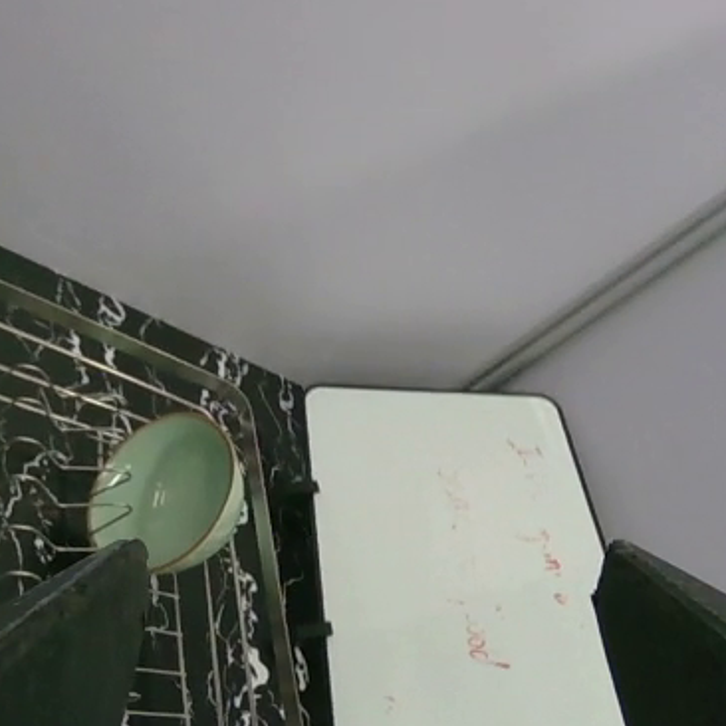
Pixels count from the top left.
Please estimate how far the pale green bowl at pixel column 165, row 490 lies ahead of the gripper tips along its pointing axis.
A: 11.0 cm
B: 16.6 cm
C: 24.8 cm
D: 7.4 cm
C: 24.8 cm
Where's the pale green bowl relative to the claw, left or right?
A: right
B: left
B: left
